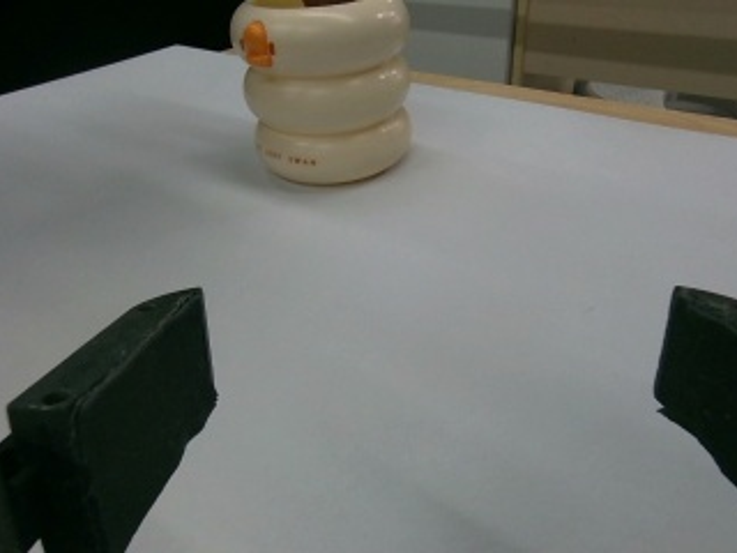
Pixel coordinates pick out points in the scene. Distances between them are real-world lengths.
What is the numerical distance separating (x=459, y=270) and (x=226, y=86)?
1.197 ft

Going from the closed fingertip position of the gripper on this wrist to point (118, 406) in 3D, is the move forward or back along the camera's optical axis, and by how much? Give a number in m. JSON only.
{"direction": "back", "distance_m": 0.046}

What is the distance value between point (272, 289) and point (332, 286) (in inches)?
1.11

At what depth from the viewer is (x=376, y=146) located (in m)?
0.301

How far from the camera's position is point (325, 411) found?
17.9cm

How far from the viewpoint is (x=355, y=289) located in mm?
232

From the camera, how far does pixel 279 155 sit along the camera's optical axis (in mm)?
303

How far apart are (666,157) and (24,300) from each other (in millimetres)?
372

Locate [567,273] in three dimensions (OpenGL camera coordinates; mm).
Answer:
(93, 2, -229)

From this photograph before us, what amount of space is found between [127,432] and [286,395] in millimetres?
121

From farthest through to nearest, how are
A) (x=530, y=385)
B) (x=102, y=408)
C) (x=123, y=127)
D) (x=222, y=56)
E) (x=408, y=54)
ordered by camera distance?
(x=408, y=54) → (x=222, y=56) → (x=123, y=127) → (x=530, y=385) → (x=102, y=408)

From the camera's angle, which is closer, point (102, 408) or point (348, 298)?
point (102, 408)

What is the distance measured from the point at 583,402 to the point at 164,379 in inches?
5.76

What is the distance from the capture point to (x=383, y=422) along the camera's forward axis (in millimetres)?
174

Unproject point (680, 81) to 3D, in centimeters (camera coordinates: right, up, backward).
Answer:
(78.5, 49.0, -121.5)

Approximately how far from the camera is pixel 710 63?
115.4cm

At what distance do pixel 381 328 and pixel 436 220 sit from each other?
0.288ft

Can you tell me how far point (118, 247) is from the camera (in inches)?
10.87

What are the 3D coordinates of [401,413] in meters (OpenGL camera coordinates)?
(0.012, -0.048, -0.176)

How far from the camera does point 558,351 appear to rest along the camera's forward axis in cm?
19.2

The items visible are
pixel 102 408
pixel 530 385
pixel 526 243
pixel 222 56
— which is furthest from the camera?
pixel 222 56

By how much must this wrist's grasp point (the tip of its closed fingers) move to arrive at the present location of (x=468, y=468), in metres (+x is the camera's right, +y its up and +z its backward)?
(0.018, -0.054, -0.045)

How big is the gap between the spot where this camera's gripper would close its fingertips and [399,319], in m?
0.103

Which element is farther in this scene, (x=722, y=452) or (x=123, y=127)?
(x=123, y=127)

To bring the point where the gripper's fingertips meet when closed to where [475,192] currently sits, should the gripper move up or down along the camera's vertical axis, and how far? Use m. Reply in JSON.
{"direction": "up", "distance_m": 0.056}

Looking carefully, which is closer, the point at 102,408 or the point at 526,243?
the point at 102,408

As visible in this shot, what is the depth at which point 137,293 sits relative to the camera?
0.242m
